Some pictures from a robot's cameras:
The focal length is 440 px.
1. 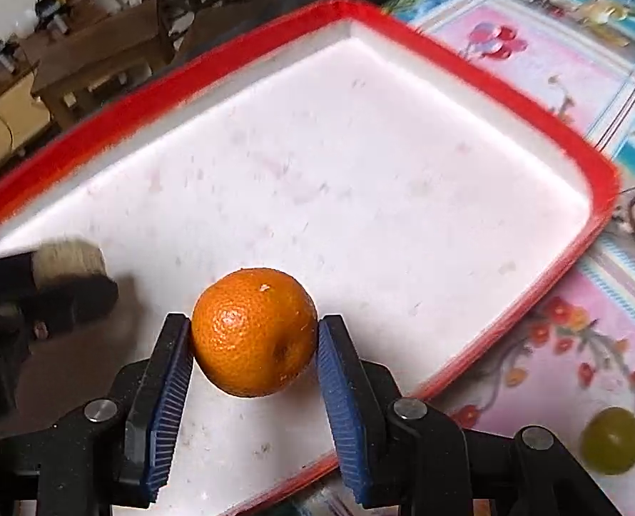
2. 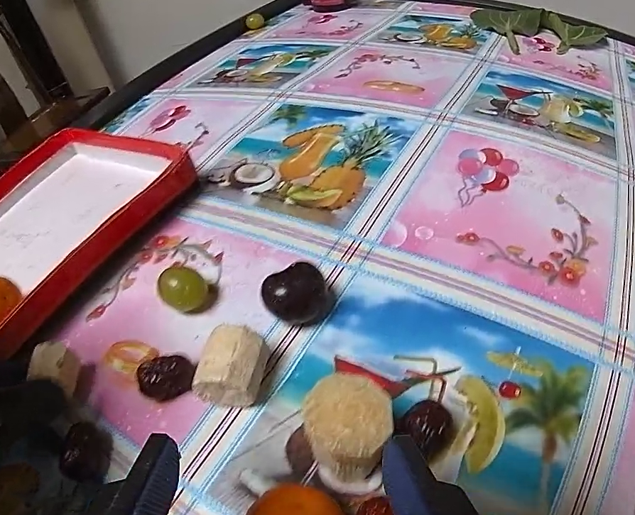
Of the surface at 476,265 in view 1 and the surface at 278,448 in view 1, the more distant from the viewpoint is the surface at 476,265 in view 1.
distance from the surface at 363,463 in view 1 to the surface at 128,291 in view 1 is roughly 15 centimetres
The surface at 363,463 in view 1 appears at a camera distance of 7 centimetres.
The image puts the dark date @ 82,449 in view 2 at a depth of 15 centimetres.
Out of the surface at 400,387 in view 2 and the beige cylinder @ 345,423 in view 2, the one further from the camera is the surface at 400,387 in view 2.
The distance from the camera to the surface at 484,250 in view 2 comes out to 22 centimetres.
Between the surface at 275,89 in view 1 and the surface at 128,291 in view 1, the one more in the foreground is the surface at 128,291 in view 1.
